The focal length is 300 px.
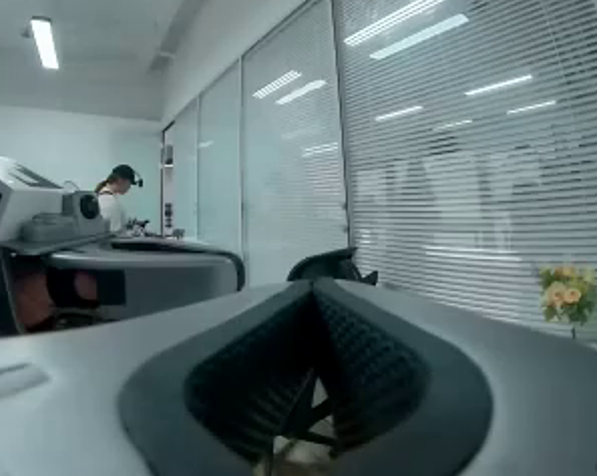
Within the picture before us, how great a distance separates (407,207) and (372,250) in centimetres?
27.1

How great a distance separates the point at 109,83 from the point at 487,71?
4.785 metres

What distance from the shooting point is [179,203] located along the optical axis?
3.788 m

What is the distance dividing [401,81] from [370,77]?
0.573 ft

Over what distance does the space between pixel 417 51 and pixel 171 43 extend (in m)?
3.715

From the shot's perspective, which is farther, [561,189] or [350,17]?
[350,17]

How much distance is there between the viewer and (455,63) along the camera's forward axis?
868 mm

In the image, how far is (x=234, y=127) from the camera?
235.8 cm

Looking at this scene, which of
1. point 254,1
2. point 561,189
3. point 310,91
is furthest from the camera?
point 254,1

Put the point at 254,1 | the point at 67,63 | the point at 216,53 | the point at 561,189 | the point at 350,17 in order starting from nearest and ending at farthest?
the point at 561,189 → the point at 350,17 → the point at 254,1 → the point at 216,53 → the point at 67,63

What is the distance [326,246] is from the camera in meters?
1.605

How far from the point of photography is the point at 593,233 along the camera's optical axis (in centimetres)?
66.5

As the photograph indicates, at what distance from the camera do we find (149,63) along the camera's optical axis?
370.9cm

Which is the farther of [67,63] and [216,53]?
[67,63]

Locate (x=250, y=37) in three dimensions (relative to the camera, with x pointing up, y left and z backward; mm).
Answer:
(1477, 392, -1933)

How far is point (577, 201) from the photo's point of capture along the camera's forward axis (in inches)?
26.96

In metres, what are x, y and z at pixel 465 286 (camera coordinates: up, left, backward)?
(-0.197, -0.578, -1.036)

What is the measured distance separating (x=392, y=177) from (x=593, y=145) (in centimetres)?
73.5

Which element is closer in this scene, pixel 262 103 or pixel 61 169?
pixel 262 103

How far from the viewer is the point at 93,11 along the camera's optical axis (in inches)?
95.98

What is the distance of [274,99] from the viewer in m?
1.835

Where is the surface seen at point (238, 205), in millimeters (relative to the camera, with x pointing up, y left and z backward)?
(244, 482, -2443)

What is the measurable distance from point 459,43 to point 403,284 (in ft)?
3.176
